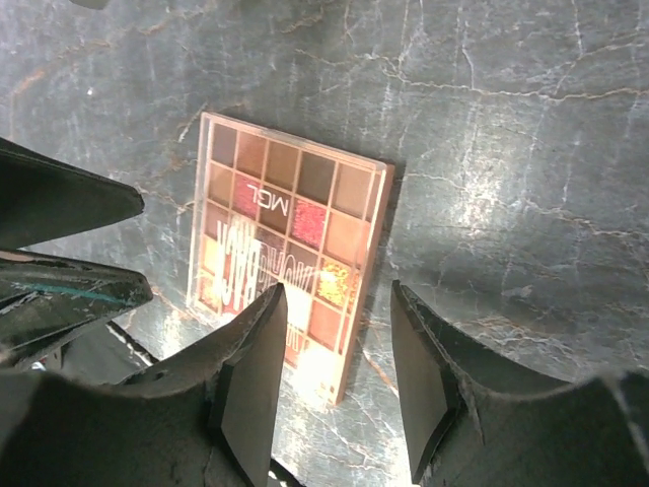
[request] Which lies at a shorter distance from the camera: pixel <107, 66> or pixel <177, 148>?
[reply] Pixel <177, 148>.
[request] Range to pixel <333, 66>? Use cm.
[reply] ~16.7 cm.
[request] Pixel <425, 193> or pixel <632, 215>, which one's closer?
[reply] Pixel <632, 215>.
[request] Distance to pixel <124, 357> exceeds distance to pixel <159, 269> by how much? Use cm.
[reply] ~5.1 cm.
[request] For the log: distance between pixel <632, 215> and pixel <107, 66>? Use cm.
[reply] ~29.2 cm.
